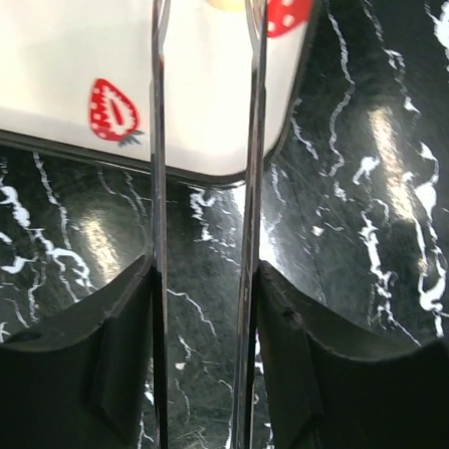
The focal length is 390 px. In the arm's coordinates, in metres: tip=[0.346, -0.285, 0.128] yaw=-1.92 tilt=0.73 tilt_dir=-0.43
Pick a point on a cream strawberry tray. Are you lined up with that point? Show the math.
Cream strawberry tray: at (32, 61)
Spot straight below the gripper: (194, 223)
Gap right in the picture ≈ -0.099 m
Gap up in the picture ≈ 0.100 m
Picture right, in the arm's axes = (cos(yaw), sin(yaw)) = (cos(-1.92), sin(-1.92)) = (-0.342, -0.940)
Picture up, in the arm's axes = (-sin(yaw), cos(yaw)) = (0.940, -0.342)
Move = gap right × picture right + gap up × picture up = -0.099 × (-0.342, -0.940) + 0.100 × (0.940, -0.342) = (0.128, 0.059) m
New position = tip + move = (0.346, -0.285) + (0.128, 0.059) = (0.474, -0.226) m
Length of the move = √(0.128² + 0.059²) = 0.141 m
Lined up (within 0.02 m)? 0.141 ≥ 0.02, so no
